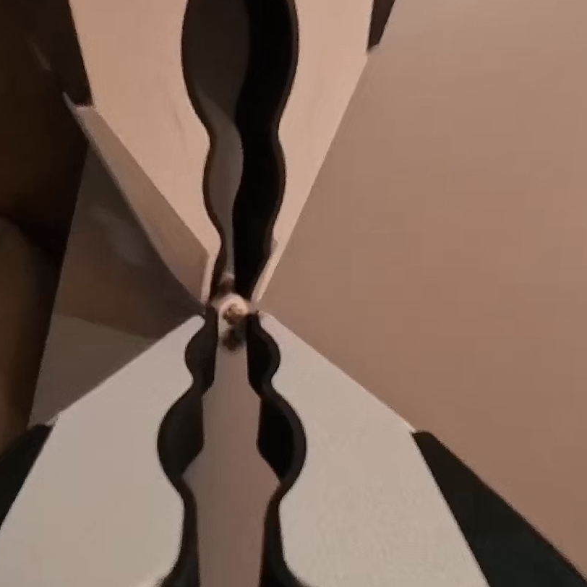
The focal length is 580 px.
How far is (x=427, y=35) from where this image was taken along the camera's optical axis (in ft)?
0.60

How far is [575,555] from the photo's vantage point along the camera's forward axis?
8.40 inches

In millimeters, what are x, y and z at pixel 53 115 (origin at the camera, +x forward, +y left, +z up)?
(213, 88, 63)

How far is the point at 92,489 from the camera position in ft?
0.25

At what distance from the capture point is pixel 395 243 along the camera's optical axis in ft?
0.61

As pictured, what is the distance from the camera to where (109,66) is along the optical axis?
0.347 ft

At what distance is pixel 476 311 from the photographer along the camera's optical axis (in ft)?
0.64

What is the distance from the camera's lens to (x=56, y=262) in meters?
0.24

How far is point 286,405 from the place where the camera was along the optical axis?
0.325 ft

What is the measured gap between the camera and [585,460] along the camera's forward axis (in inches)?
8.26
